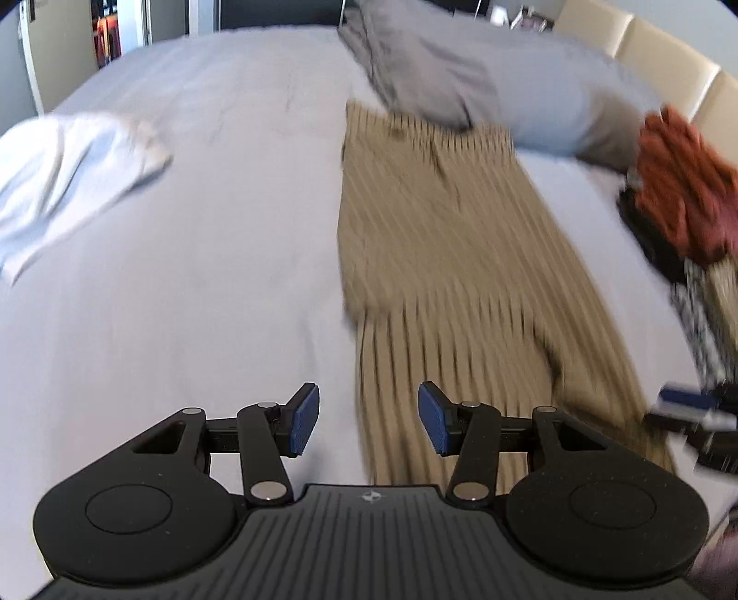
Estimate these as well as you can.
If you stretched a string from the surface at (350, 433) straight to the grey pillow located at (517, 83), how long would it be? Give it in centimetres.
Around 65.9 cm
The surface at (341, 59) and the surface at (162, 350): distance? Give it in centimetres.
Around 82.7 cm
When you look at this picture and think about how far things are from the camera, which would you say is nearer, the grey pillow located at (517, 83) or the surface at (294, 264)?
The surface at (294, 264)
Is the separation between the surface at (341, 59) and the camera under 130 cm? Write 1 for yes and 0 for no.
1
